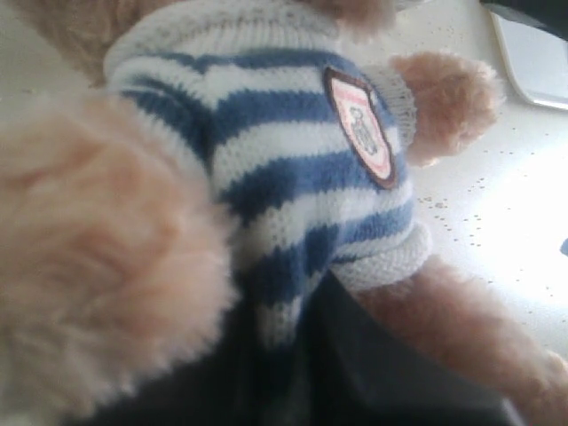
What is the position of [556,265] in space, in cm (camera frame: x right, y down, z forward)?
(23.3, 6.2, 37.5)

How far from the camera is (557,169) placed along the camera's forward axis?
0.42 m

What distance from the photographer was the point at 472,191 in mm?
339

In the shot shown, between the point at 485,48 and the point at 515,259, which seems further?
the point at 485,48

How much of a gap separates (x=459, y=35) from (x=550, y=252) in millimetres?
202

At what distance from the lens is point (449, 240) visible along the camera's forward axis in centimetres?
31.1

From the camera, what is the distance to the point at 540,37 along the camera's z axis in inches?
18.39

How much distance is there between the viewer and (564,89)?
1.529 feet

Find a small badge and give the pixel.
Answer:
(359, 125)

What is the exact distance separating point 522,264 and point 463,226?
7.0 cm

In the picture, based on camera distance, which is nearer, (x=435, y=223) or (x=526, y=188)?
(x=435, y=223)

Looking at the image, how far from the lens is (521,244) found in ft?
1.17

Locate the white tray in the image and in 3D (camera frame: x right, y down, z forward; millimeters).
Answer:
(532, 63), at (251, -130, 442)

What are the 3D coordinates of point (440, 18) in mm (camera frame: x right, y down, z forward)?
(134, -149, 375)

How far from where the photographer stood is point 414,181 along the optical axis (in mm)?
307

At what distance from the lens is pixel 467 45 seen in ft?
1.26

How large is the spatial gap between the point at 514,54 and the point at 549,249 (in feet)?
0.62

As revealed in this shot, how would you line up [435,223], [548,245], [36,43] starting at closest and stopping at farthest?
[36,43] → [435,223] → [548,245]

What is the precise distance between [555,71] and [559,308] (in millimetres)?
252
